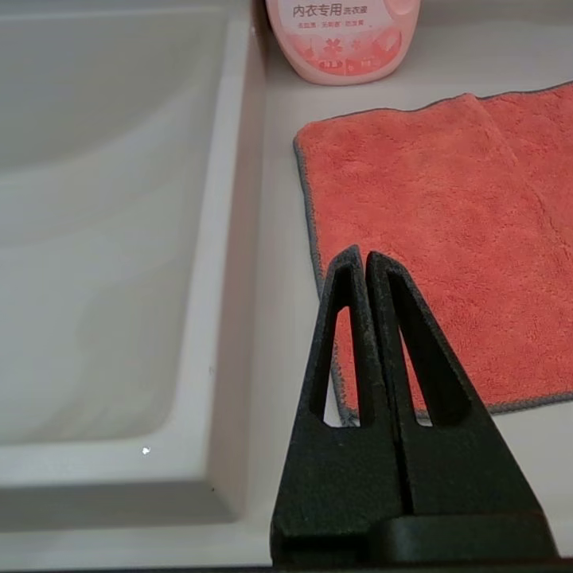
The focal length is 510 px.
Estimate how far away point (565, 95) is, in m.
0.352
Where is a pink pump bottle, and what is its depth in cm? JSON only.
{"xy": [344, 38], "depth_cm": 34.1}
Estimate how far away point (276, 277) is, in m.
0.291
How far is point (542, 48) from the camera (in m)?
0.388
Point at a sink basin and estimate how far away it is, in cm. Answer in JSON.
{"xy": [40, 122], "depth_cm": 39.0}
